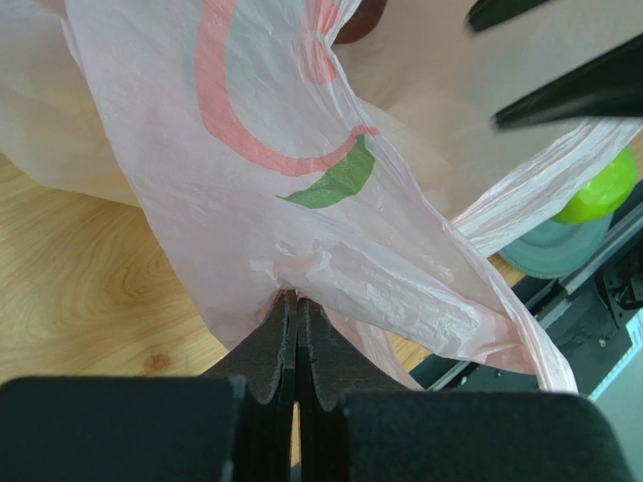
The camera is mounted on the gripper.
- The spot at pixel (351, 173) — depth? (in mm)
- approx. 162 mm
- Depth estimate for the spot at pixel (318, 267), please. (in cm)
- approx. 13.9 cm
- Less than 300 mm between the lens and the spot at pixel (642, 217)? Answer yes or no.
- no
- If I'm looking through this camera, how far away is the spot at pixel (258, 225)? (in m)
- approx. 0.148 m
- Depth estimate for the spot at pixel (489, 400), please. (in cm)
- approx. 3.3 cm
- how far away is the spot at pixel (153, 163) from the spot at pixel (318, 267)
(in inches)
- approx. 2.9 in
